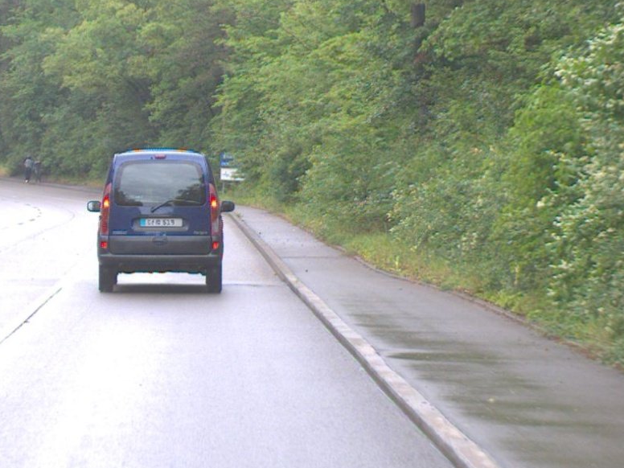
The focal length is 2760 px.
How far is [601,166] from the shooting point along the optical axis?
2563cm

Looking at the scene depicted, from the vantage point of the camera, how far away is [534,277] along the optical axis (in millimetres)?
31459

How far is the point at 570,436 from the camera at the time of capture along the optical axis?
1482cm

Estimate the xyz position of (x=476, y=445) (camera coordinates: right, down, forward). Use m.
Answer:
(0.85, 1.09, 14.33)

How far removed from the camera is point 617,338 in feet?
72.3

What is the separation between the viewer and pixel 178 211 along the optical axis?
34.4 m

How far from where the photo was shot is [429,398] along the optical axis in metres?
17.3

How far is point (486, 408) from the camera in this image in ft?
54.2

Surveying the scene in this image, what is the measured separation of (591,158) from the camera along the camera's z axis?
25.7 m

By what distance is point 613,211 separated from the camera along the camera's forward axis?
2433 centimetres

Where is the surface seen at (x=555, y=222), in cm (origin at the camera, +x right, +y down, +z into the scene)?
(233, -11, 2650)
